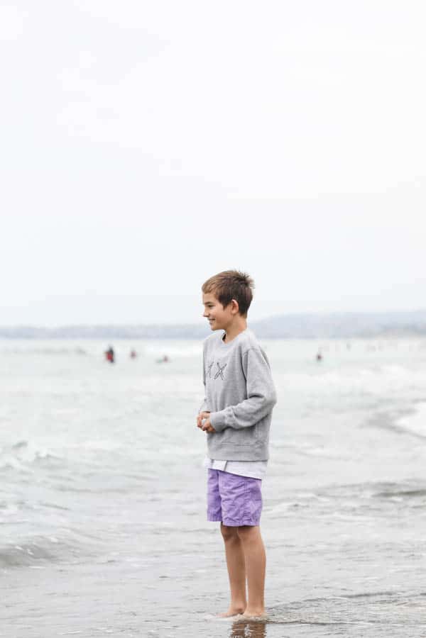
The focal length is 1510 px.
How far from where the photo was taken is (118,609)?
8072 mm

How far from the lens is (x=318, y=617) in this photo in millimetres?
7434

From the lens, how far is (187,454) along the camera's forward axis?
22.9 m

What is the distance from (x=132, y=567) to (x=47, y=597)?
151 cm

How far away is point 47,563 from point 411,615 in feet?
13.1

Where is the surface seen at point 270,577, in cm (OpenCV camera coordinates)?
(36, 161, 941)

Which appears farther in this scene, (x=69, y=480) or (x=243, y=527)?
(x=69, y=480)

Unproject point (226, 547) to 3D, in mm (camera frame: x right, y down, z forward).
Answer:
(66, 1150, 7600)

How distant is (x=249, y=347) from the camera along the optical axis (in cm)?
724

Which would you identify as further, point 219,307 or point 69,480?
point 69,480

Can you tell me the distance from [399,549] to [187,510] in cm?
408

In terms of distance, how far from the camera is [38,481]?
18.0 meters

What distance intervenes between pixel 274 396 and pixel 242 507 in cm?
56

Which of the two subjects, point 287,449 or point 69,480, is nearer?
point 69,480

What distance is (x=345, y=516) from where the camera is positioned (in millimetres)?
13376

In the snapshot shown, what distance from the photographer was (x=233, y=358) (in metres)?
7.30

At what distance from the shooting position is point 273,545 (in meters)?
11.3

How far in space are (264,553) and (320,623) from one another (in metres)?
0.45

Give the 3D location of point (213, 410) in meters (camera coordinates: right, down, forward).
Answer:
(0.00, 0.45, 7.45)

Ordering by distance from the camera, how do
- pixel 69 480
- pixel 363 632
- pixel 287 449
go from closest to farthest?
pixel 363 632
pixel 69 480
pixel 287 449

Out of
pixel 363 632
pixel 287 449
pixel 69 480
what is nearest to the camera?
pixel 363 632

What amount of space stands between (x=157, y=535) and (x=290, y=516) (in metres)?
1.68

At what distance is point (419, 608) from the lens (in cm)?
761
